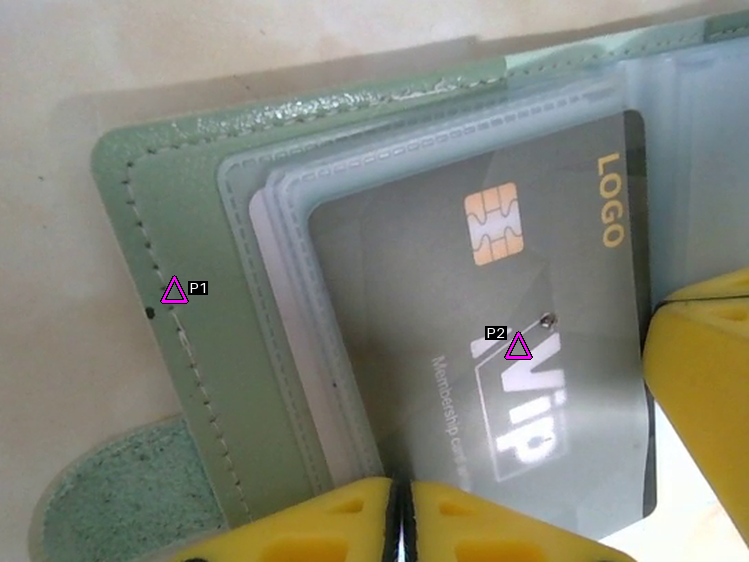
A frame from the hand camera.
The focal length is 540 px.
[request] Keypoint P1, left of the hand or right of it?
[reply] Hmm, left.
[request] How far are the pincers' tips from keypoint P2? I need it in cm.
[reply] 3.4 cm away.
